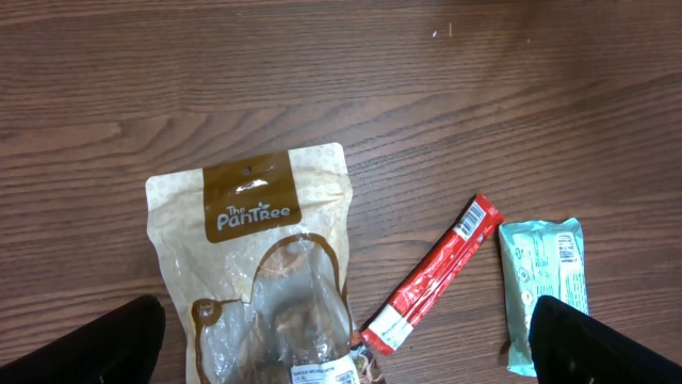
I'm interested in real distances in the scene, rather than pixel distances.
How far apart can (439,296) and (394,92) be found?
7.08 inches

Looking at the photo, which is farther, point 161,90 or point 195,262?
point 161,90

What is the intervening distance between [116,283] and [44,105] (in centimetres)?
14.8

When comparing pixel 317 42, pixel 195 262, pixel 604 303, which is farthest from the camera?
pixel 604 303

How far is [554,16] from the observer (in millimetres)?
338

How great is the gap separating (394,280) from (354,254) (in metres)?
0.041

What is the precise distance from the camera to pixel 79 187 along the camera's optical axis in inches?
10.33

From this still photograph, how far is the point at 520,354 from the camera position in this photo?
11.47 inches

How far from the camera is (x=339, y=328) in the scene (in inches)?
10.34

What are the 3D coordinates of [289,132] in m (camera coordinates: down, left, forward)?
(-0.050, 0.045, 0.290)

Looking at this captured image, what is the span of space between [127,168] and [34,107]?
0.269ft

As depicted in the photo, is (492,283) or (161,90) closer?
(161,90)

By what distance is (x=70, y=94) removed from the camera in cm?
26.7

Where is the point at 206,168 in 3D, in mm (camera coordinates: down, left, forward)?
(-20, 110, 278)

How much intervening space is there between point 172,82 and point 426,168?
225 millimetres

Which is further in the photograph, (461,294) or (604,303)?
(604,303)

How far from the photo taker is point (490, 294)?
30.6 cm

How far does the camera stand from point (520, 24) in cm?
33.2

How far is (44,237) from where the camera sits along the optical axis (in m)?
0.256

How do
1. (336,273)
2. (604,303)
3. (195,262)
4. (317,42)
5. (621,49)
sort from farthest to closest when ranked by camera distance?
(621,49), (604,303), (317,42), (336,273), (195,262)

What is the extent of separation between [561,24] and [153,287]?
44.0 centimetres

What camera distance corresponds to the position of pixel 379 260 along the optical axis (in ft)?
0.963

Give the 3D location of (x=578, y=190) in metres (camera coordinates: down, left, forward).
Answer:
(-0.003, -0.225, 0.327)
